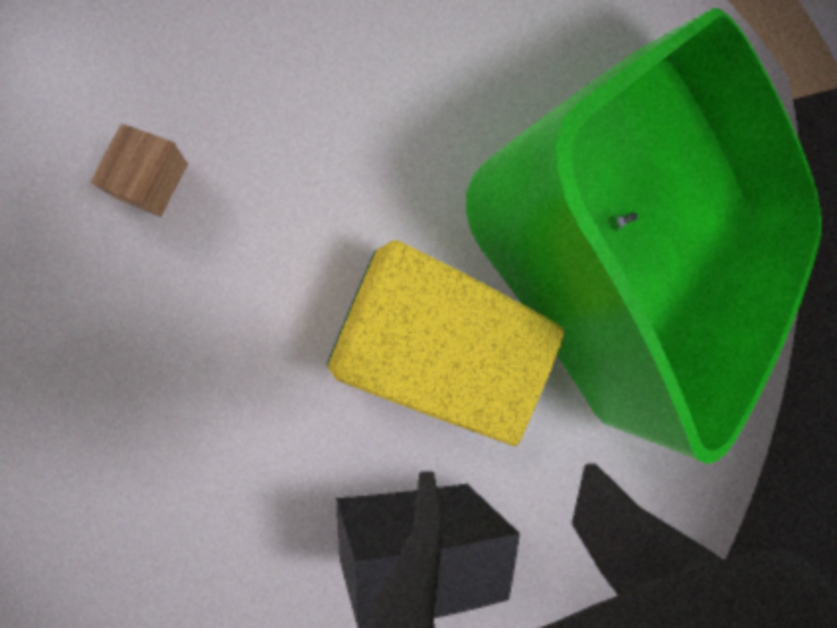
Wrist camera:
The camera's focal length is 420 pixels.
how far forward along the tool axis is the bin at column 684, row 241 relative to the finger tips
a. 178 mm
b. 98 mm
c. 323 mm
a. 178 mm
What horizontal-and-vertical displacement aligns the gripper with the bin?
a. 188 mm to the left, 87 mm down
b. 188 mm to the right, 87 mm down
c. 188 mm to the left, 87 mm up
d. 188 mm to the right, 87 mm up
d. 188 mm to the right, 87 mm up
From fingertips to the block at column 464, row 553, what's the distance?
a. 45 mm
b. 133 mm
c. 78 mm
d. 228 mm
c. 78 mm
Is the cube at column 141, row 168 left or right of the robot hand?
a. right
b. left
b. left
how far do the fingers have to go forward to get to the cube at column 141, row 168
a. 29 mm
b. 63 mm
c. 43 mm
b. 63 mm
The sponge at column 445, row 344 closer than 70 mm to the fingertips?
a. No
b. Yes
a. No
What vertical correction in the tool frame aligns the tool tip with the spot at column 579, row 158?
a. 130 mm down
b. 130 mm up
b. 130 mm up
